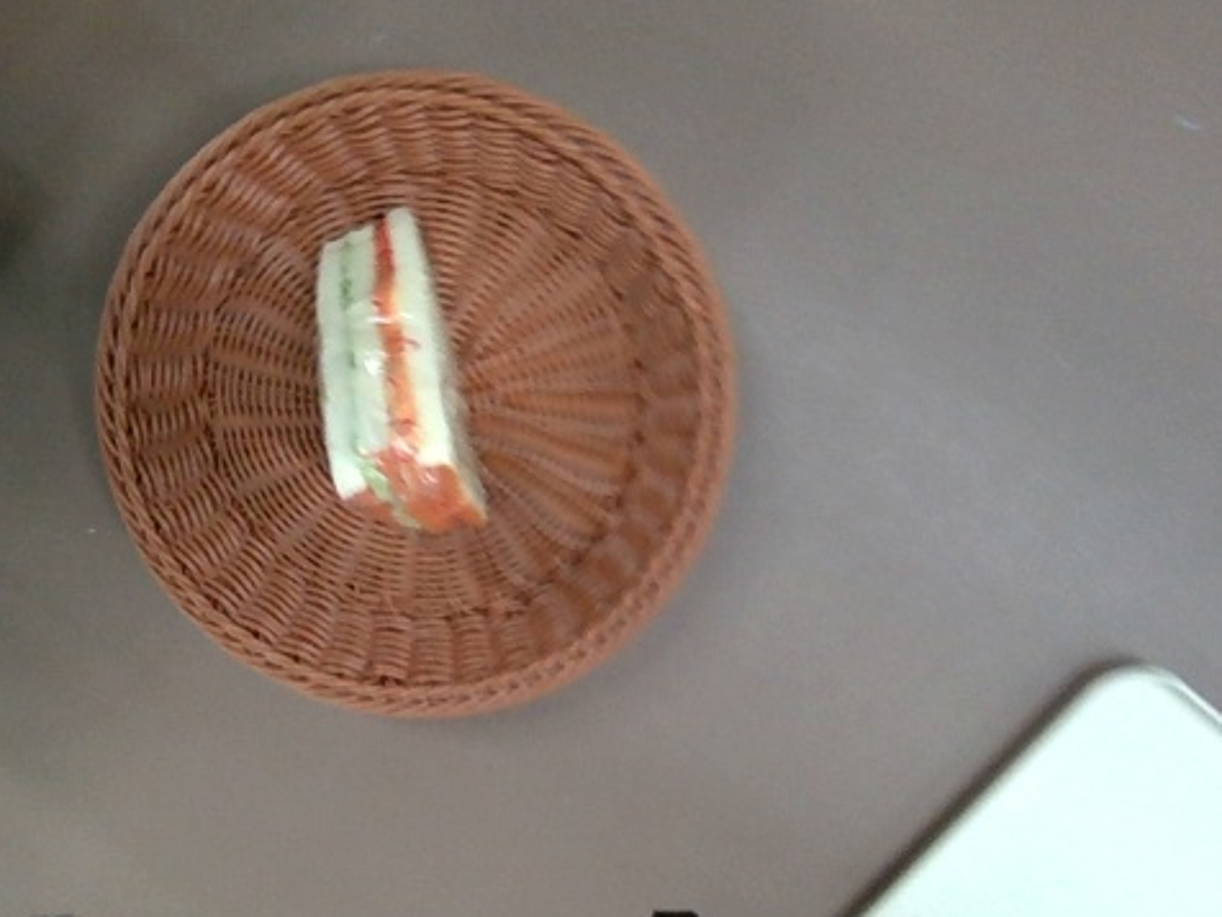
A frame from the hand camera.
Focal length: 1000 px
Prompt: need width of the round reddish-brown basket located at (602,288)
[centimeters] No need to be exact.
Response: 29

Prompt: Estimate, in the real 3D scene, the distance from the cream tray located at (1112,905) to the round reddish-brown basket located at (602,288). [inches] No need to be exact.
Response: 17

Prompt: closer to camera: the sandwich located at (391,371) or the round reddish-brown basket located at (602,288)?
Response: sandwich

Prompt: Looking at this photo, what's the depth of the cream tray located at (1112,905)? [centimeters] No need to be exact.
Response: 55

